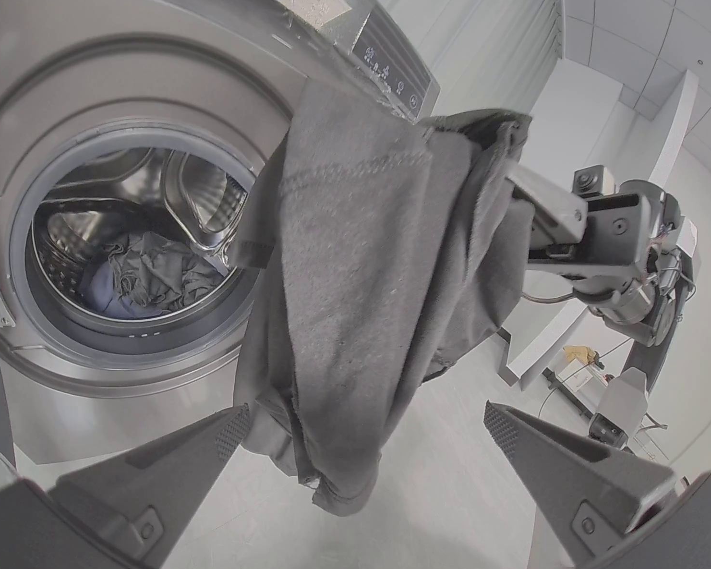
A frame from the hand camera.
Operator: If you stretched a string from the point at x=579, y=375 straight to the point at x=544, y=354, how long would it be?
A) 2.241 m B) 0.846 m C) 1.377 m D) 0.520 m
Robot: B) 0.846 m
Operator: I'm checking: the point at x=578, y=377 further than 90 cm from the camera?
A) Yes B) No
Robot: A) Yes
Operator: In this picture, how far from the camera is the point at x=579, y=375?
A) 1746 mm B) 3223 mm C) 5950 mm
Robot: A) 1746 mm
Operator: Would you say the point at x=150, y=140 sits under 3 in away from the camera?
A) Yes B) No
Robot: B) No
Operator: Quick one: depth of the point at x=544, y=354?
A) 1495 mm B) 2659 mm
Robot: A) 1495 mm
